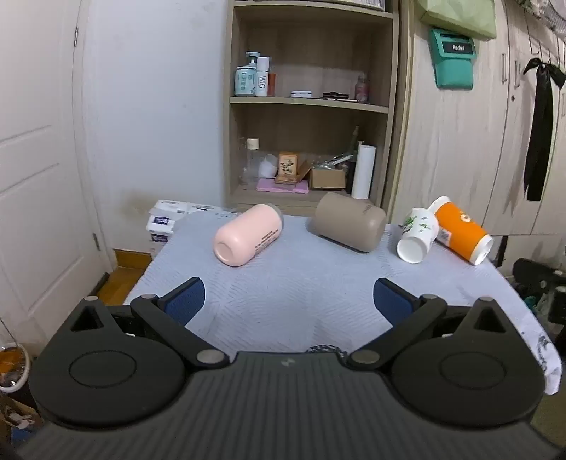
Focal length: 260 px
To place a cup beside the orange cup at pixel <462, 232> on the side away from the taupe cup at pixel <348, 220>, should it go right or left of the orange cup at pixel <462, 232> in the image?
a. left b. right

b.

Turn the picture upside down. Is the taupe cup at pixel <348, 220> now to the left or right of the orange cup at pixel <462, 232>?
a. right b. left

a.

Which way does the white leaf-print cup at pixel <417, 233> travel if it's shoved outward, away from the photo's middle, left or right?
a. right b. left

a.

